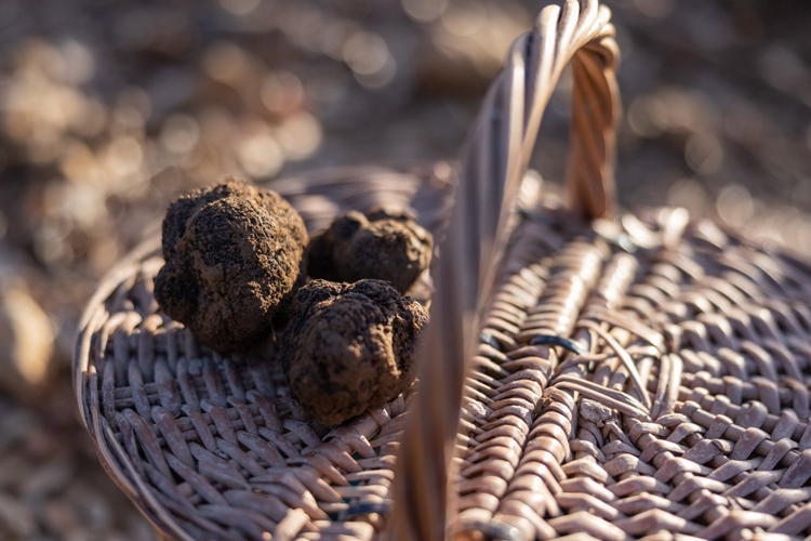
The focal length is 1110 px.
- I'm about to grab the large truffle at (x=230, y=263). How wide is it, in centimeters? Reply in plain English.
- The large truffle at (x=230, y=263) measures 6.2 cm across.
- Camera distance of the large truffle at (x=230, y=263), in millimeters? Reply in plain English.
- Measured from the camera, the large truffle at (x=230, y=263) is 410 mm away.
